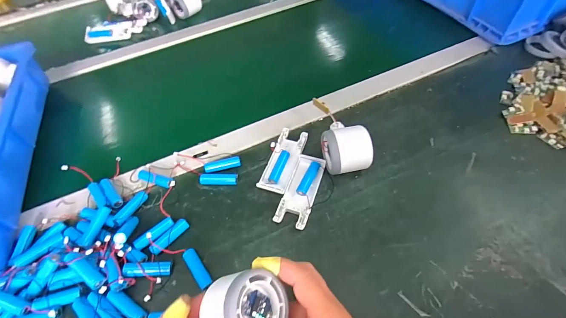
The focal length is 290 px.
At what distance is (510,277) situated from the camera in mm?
304

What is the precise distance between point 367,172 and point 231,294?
24.9cm

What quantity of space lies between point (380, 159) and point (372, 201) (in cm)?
7.1

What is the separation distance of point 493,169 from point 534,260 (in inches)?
4.70

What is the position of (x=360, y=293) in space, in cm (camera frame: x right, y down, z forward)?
(8.3, 14.3, 30.8)

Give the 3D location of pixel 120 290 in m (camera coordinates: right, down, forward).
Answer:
(-0.177, 0.143, 0.314)

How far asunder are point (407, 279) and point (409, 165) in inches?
6.10

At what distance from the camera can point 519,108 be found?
1.395 feet

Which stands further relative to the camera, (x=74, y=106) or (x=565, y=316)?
(x=74, y=106)

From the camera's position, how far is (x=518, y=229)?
0.332 meters

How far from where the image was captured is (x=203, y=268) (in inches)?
13.10

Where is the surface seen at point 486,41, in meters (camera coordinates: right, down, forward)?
(0.371, -0.214, 0.526)

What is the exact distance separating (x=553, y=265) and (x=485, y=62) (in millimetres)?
346

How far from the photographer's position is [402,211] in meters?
0.359

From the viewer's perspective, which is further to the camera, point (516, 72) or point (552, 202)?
point (516, 72)

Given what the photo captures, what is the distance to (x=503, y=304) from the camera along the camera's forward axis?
288 mm

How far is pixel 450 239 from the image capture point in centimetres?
33.5

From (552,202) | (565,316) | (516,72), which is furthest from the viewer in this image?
(516,72)

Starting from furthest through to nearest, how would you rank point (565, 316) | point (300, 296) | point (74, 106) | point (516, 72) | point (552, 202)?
1. point (74, 106)
2. point (516, 72)
3. point (552, 202)
4. point (565, 316)
5. point (300, 296)

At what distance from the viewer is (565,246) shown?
1.018 ft

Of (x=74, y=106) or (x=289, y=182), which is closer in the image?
(x=289, y=182)

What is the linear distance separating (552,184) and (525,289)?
15.1cm

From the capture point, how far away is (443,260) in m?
0.321
